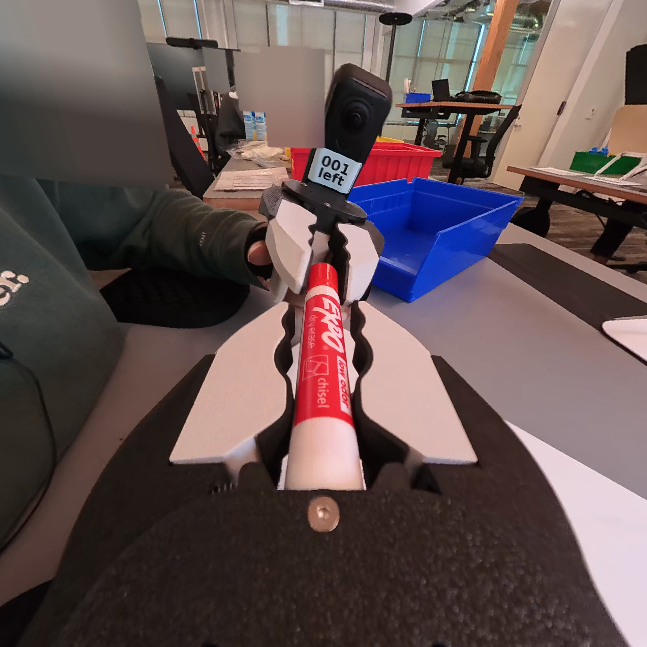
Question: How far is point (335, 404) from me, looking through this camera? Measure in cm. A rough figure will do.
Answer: 7 centimetres

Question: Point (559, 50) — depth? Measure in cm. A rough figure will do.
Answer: 366 centimetres

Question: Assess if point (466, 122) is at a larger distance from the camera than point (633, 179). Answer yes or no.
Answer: yes

